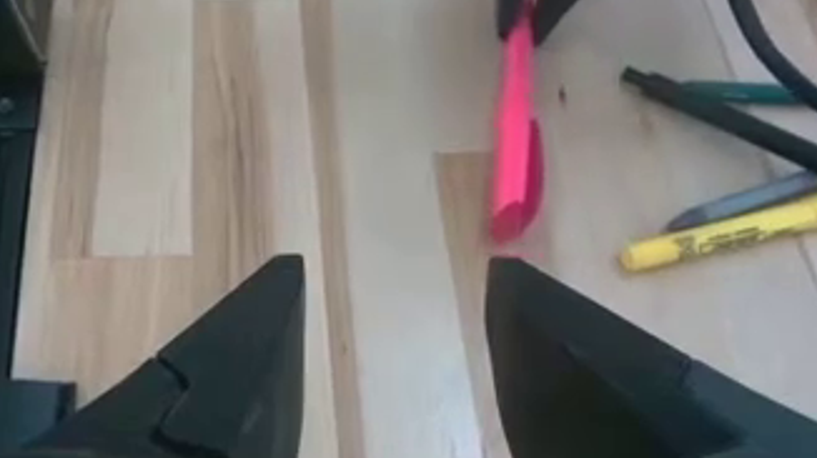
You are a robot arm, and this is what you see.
Input: Tell me how much farther the gripper must advance to line up with the green pen at [745, 93]. [cm] Return JSON.
Output: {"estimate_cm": 21.6}
Input: Horizontal alignment with the green pen at [745, 93] requires moving which way, left or right? Return JSON.
Output: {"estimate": "right"}
